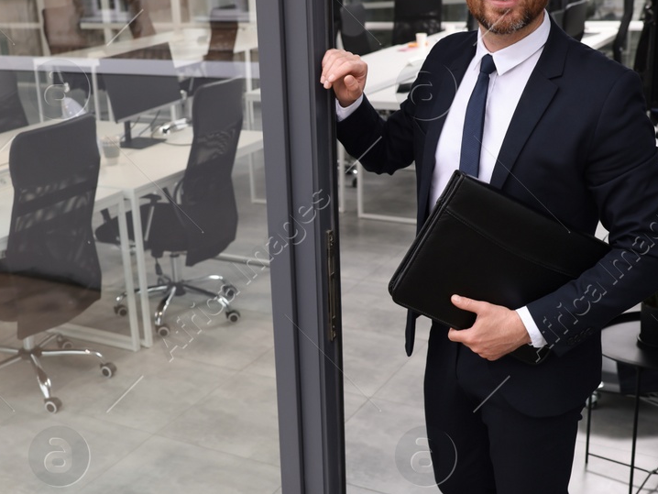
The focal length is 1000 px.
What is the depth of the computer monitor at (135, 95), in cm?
216.6
